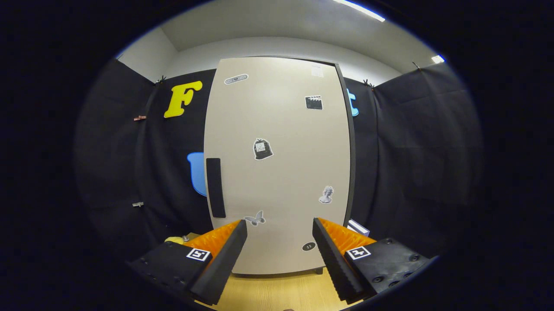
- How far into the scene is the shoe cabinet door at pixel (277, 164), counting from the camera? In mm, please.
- 318 mm
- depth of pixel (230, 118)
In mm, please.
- 296 mm
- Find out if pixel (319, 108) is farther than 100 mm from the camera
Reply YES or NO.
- YES
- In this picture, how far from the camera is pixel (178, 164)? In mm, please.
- 724 mm
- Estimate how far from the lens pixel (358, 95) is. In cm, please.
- 87.4 cm
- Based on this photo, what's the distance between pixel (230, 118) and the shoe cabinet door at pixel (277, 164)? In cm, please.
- 16.3 cm
